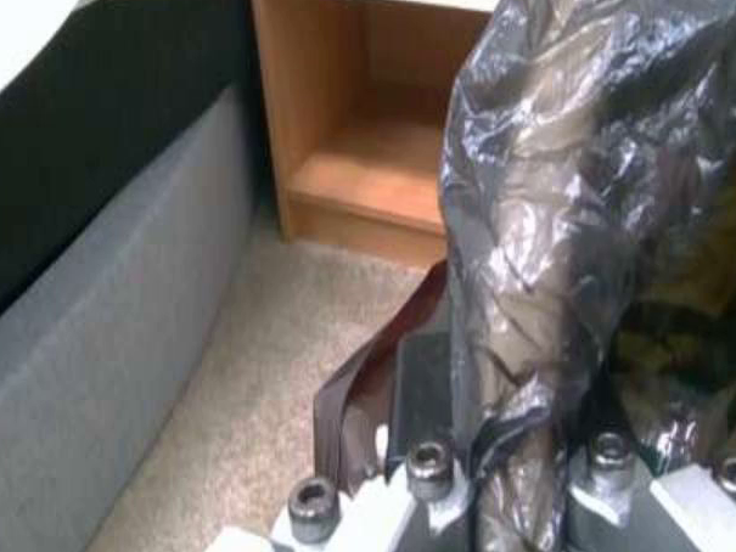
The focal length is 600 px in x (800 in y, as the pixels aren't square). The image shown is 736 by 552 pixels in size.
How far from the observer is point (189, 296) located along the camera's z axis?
2.029ft

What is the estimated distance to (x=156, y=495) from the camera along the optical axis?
590 millimetres

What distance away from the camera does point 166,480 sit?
60.0 cm

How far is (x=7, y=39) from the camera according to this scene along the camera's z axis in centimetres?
35.3

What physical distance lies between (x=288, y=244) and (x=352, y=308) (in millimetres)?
138

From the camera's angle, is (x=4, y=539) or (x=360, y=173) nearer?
(x=4, y=539)

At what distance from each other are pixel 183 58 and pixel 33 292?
0.784 ft

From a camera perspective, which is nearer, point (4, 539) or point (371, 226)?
point (4, 539)

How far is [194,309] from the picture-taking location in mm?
629

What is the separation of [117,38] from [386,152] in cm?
42.8

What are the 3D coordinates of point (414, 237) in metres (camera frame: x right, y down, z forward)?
(0.065, -0.039, 0.808)

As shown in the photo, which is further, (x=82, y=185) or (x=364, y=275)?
(x=364, y=275)

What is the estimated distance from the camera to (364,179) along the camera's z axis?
0.837m

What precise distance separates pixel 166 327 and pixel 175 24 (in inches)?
8.64

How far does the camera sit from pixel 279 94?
0.768 m

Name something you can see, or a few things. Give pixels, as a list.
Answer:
- bag [569, 161]

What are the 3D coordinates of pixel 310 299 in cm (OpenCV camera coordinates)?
(-6.9, 2.2, 76.1)

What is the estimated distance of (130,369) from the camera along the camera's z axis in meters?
0.546
